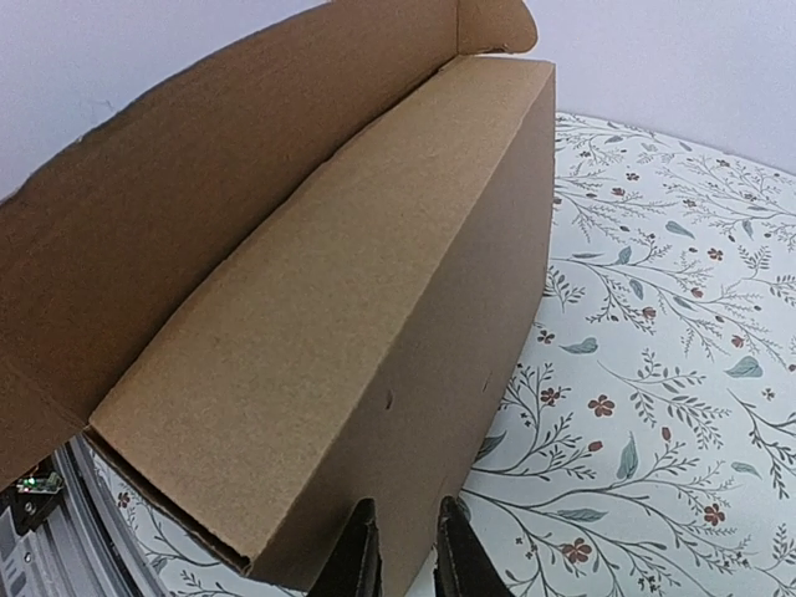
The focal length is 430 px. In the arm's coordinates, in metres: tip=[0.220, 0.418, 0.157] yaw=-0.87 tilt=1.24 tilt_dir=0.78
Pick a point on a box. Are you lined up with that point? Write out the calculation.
Box: at (305, 370)
Spot straight below the gripper: (464, 581)
Offset right in the picture ≈ -0.012 m
Offset up in the picture ≈ 0.020 m
Picture right, in the arm's axes = (cos(yaw), sin(yaw)) = (cos(-0.87), sin(-0.87)) = (0.645, -0.764)
Picture up, in the arm's axes = (-sin(yaw), cos(yaw)) = (0.764, 0.645)
Move = offset right * picture right + offset up * picture up = -0.012 * (0.645, -0.764) + 0.020 * (0.764, 0.645) = (0.008, 0.022) m
Target = tip + move = (0.220, 0.418) + (0.008, 0.022) = (0.228, 0.440) m
Length of the move = sqrt(0.008^2 + 0.022^2) = 0.023 m
Lined up (within 0.02 m)? 0.023 >= 0.02, so no
